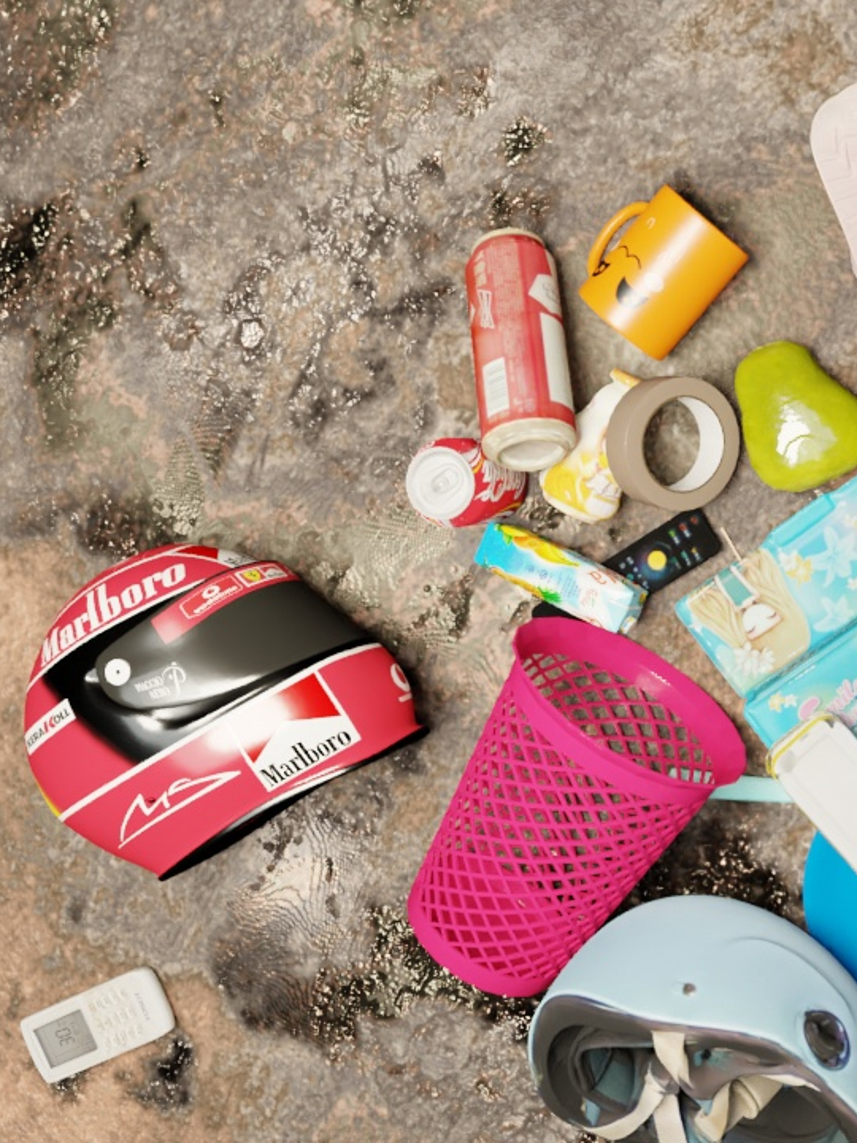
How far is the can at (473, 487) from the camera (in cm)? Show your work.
Edges: (405, 482), (527, 482)
Real size ≈ 8.9 cm
Size in pixels = 527 - 405 = 122 px
Focal length ≈ 1460 px
Depth = focal length * real size / size in pixels = 1460 * 8.9 / 122 = 106.5 cm
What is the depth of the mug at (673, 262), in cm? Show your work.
Edges: (701, 213), (607, 324)
Real size ≈ 10.3 cm
Size in pixels = sqrt((701 - 607)^2 + (324 - 213)^2) = 145 px
Depth = focal length * real size / size in pixels = 1460 * 10.3 / 145 = 103.7 cm
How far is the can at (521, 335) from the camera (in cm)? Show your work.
Edges: (507, 228), (532, 472)
Real size ≈ 17.5 cm
Size in pixels = sqrt((532 - 507)^2 + (472 - 228)^2) = 245 px
Depth = focal length * real size / size in pixels = 1460 * 17.5 / 245 = 104.3 cm
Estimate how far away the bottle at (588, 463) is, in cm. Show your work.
Edges: (639, 380), (559, 511)
Real size ≈ 11.1 cm
Size in pixels = sqrt((639 - 559)^2 + (511 - 380)^2) = 153 px
Depth = focal length * real size / size in pixels = 1460 * 11.1 / 153 = 105.9 cm
